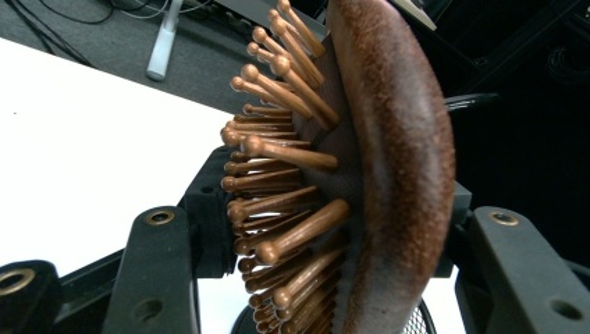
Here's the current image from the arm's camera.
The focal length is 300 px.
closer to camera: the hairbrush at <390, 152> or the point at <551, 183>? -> the hairbrush at <390, 152>
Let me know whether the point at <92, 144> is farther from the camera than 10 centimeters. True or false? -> true
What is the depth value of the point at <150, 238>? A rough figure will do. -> 7 centimeters
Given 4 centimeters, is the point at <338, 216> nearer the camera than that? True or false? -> false
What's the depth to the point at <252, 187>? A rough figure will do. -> 8 centimeters
